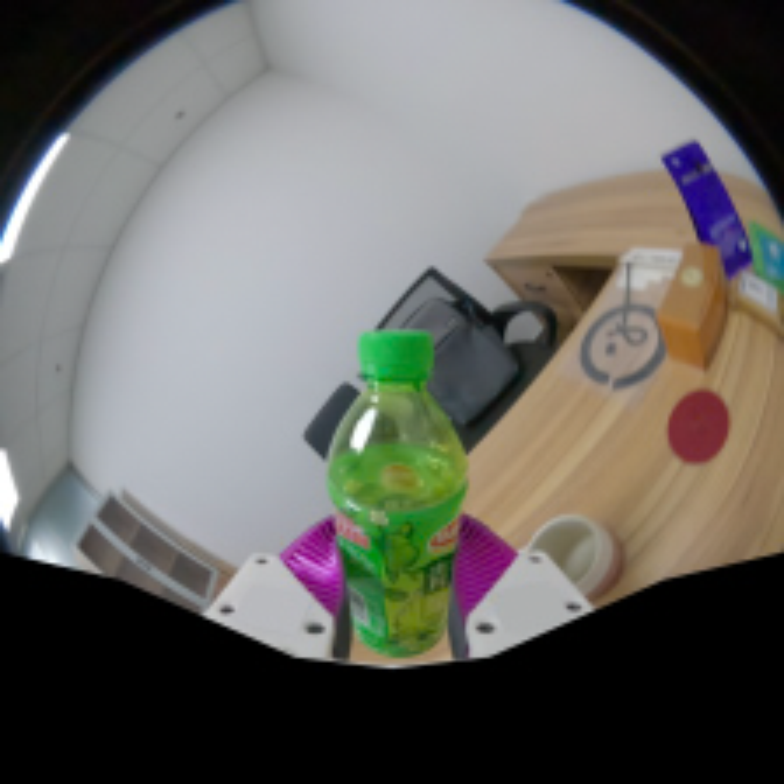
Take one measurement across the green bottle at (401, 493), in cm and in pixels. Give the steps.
True size ≈ 4.2 cm
Endpoints: (330, 493), (463, 493)
Apparent size = 463 − 330 = 133 px
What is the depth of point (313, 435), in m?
1.402
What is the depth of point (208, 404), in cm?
151.5
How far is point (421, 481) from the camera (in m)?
0.088
